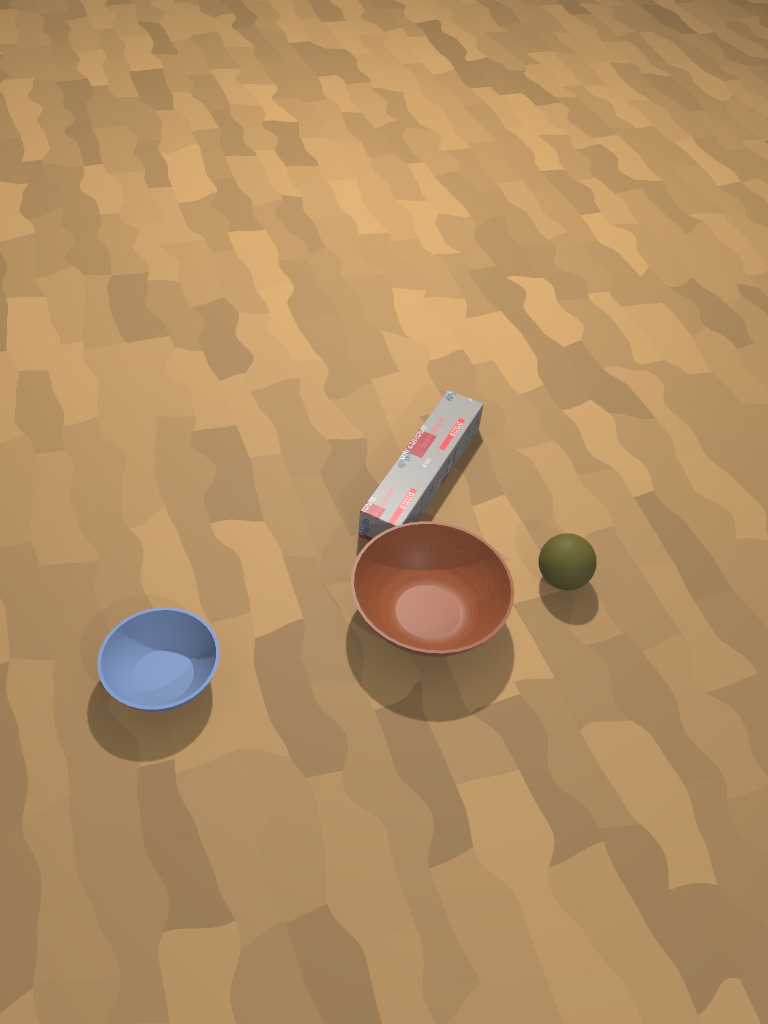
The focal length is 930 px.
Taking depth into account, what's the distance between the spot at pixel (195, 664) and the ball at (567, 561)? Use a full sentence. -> From the spot at pixel (195, 664) to the ball at (567, 561) it is 36.3 centimeters.
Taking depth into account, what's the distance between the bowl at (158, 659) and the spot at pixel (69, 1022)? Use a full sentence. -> From the bowl at (158, 659) to the spot at pixel (69, 1022) it is 29.7 centimeters.
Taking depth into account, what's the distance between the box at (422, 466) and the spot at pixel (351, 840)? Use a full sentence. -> From the box at (422, 466) to the spot at pixel (351, 840) it is 39.4 centimeters.
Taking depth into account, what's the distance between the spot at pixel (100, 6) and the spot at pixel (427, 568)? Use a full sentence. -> From the spot at pixel (100, 6) to the spot at pixel (427, 568) it is 147.5 centimeters.
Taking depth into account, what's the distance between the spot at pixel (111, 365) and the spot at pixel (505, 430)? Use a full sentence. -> From the spot at pixel (111, 365) to the spot at pixel (505, 430) it is 47.6 centimeters.
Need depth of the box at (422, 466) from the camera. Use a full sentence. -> The distance from the camera to the box at (422, 466) is 98.4 centimeters.
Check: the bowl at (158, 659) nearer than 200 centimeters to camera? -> Yes
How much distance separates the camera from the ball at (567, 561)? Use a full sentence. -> Relative to the camera, the ball at (567, 561) sits at a depth of 89.9 centimeters.
